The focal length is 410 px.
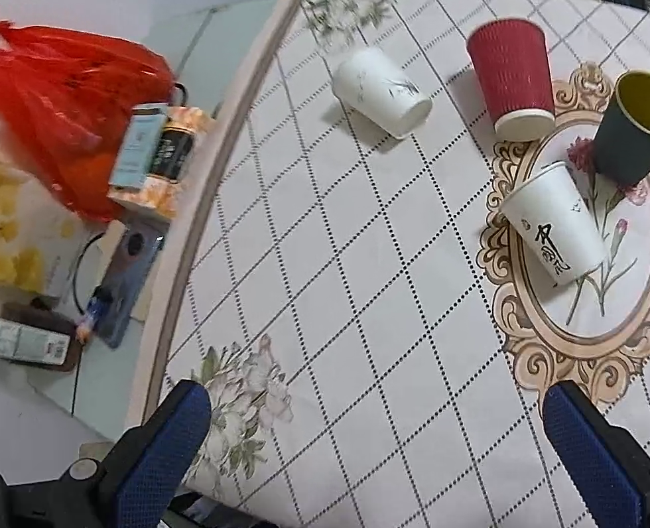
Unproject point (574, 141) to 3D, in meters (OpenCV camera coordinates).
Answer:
(0.249, -0.126, 0.342)

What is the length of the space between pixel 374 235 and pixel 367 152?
93 millimetres

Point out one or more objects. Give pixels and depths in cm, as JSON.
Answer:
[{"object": "red ribbed cup", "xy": [513, 79], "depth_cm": 31.6}, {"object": "patterned table", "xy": [372, 278], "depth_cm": 37.3}, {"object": "dark green cup", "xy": [637, 129], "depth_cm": 23.2}, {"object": "small white cup", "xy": [382, 92], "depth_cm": 36.1}, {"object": "red plastic bag", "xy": [67, 99], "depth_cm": 40.5}]

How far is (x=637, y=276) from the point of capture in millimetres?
290

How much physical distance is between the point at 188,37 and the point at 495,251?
59.4 cm

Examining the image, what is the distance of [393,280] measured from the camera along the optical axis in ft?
1.20

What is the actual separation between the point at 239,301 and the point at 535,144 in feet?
1.12

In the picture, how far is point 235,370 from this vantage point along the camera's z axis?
1.284 feet

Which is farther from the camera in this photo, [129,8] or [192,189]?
[129,8]

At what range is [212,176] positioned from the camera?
46.8cm

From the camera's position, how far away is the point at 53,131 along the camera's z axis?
0.41m

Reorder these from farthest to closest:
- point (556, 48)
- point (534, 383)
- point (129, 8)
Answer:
point (129, 8)
point (556, 48)
point (534, 383)

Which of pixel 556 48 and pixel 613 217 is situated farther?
pixel 556 48

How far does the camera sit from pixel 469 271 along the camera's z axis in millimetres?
345

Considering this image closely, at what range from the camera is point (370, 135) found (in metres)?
0.41

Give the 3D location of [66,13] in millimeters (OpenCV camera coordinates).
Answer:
(-432, -394, 464)

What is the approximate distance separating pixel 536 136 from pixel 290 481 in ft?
1.33

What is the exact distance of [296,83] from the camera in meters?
0.47
